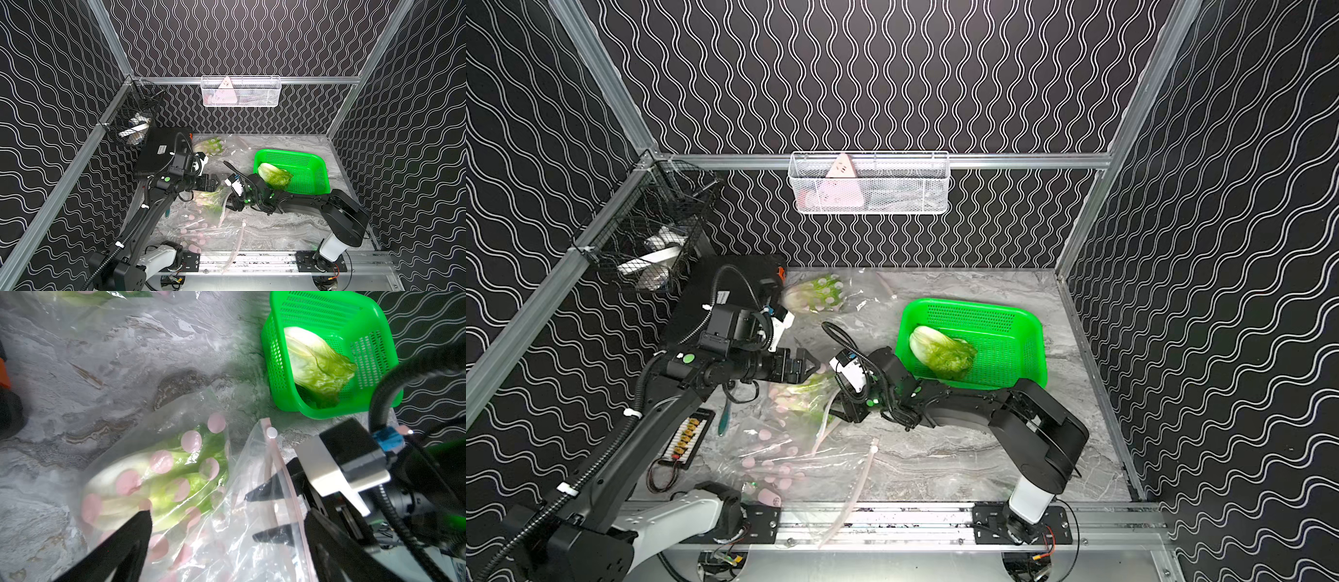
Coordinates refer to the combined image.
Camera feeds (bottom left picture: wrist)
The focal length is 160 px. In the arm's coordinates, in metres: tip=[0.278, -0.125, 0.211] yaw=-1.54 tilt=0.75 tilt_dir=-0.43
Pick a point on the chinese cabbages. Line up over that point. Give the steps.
Chinese cabbages: at (156, 485)
Spot straight below the gripper: (191, 487)
Gap right in the picture ≈ -0.043 m
Gap up in the picture ≈ 0.004 m
Picture right, in the arm's axes = (cos(yaw), sin(yaw)) = (cos(-1.54), sin(-1.54)) = (0.031, -1.000)
Picture up, in the arm's axes = (-sin(yaw), cos(yaw)) = (1.000, 0.031)
Move = gap right × picture right + gap up × picture up = -0.043 × (0.031, -1.000) + 0.004 × (1.000, 0.031) = (0.003, 0.043) m
Target = tip + move = (0.278, -0.125) + (0.003, 0.043) = (0.281, -0.082) m
Distance to move = √(0.003² + 0.043²) = 0.043 m
Lined up to begin with (within 0.02 m)? 0.043 ≥ 0.02, so no
